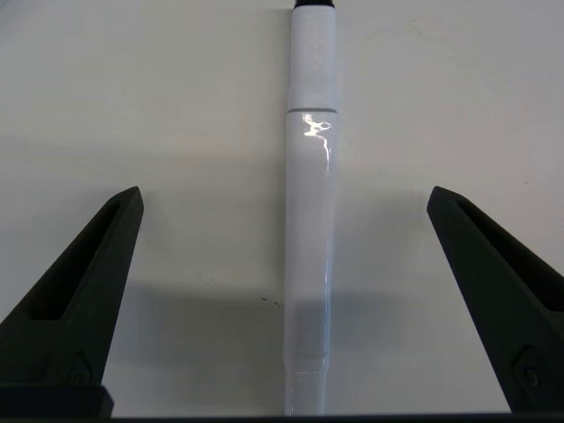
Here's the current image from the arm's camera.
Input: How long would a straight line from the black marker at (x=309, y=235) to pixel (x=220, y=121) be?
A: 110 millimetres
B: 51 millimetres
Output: B
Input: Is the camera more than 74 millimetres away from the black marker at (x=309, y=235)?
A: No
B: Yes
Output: B
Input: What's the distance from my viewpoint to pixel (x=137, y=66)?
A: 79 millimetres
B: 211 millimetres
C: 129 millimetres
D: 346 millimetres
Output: C
